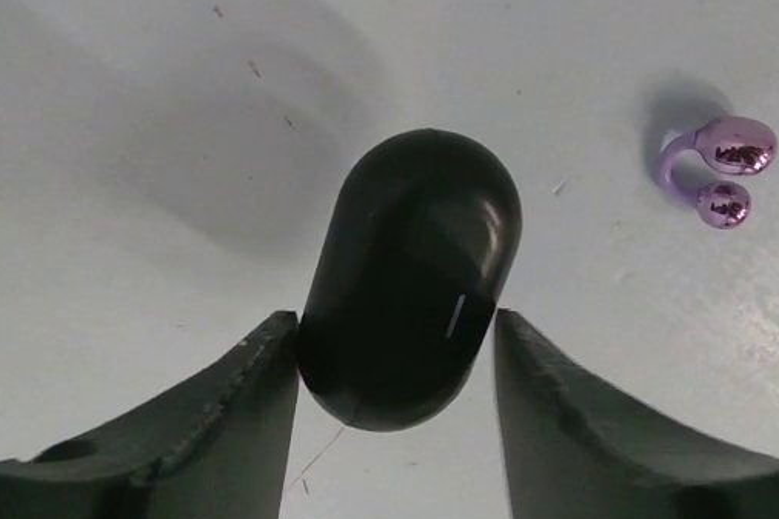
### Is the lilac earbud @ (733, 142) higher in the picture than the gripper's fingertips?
Yes.

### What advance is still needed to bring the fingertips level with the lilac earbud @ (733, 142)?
About 4.0 cm.

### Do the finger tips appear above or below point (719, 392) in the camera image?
Above.

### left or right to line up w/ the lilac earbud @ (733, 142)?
Right.

